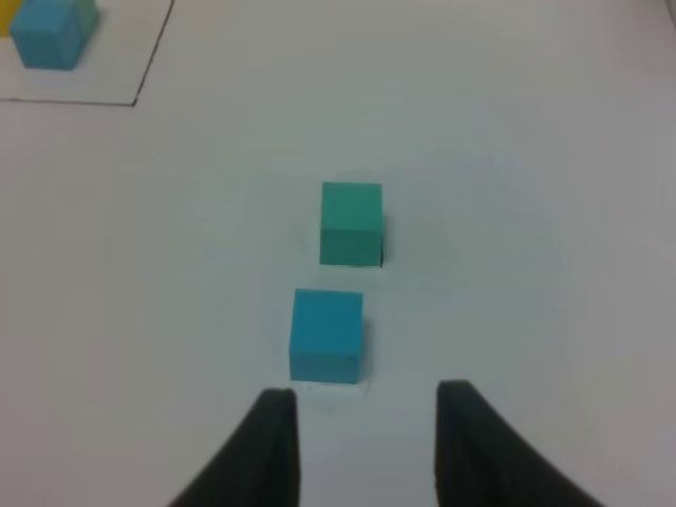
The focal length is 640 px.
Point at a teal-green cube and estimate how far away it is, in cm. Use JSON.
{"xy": [351, 242], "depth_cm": 42.1}
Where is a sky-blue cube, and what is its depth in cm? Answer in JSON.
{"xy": [327, 327], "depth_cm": 36.7}
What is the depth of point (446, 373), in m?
0.395
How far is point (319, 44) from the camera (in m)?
0.599
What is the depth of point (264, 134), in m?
0.519
